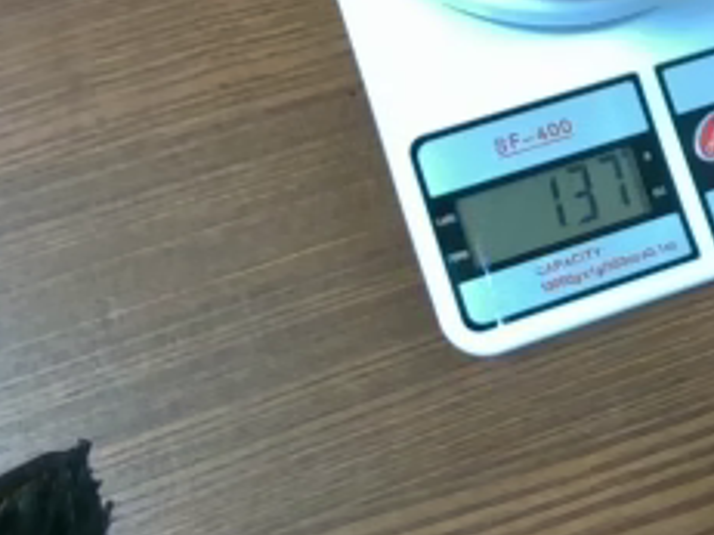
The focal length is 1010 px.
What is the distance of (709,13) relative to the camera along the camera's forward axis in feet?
0.895

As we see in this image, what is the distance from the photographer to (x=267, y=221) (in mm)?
302

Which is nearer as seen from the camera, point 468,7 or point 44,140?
point 468,7

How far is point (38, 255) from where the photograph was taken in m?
0.307

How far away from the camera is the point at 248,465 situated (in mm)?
289

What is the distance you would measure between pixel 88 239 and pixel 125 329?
1.11 inches

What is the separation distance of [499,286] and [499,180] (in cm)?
2.9

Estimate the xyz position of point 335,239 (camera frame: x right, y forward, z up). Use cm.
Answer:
(-0.5, 29.8, 0.8)

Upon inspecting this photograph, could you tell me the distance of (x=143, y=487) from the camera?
11.49 inches

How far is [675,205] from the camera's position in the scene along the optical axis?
0.886ft

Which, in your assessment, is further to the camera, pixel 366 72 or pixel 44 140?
pixel 44 140

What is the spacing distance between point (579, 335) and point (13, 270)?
15.8 centimetres

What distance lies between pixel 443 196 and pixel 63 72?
12.2 centimetres

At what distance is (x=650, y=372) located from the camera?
280 millimetres

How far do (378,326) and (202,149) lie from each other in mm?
73

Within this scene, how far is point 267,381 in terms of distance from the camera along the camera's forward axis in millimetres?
293

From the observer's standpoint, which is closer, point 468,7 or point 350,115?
point 468,7

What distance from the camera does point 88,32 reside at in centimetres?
31.9

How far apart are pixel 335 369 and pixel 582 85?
10.5 centimetres

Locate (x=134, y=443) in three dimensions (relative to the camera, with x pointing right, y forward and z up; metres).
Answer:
(-0.056, 0.294, -0.046)

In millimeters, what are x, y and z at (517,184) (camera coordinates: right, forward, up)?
(44, 274, 23)
